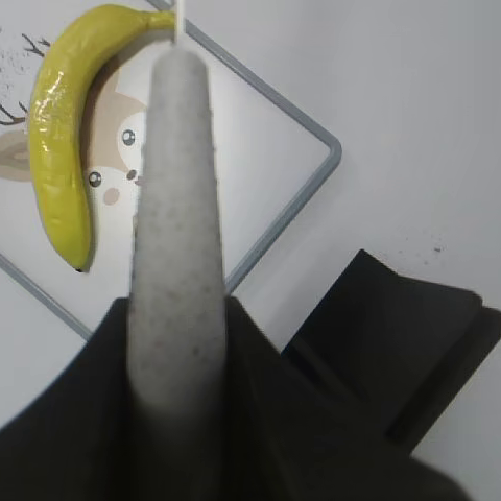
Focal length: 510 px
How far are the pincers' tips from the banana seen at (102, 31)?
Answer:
27.5 centimetres away.
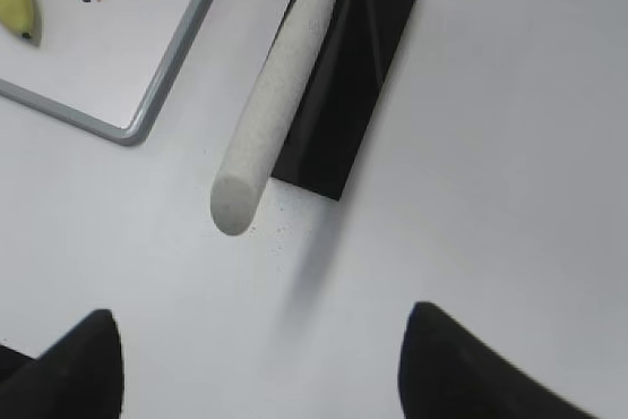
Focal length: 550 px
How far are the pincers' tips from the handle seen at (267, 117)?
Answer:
11.5 centimetres away.
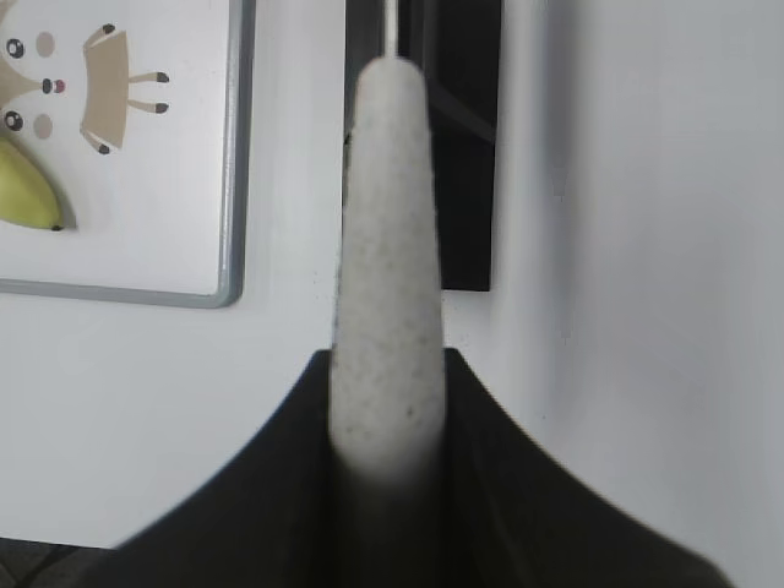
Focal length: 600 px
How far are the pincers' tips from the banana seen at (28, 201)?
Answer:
27.4 centimetres away.
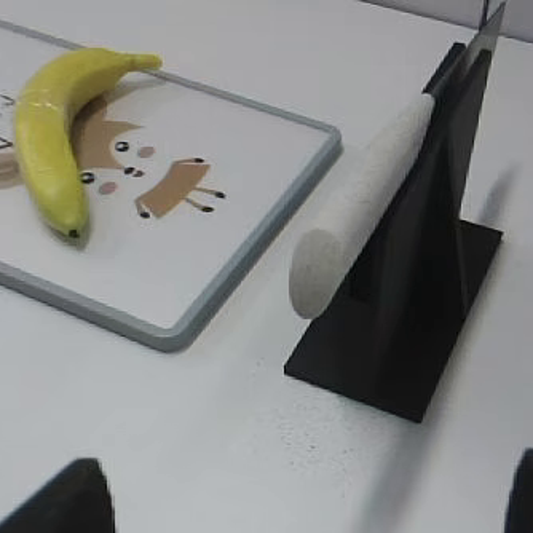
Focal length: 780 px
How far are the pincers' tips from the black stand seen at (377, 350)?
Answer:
27.4 centimetres away.
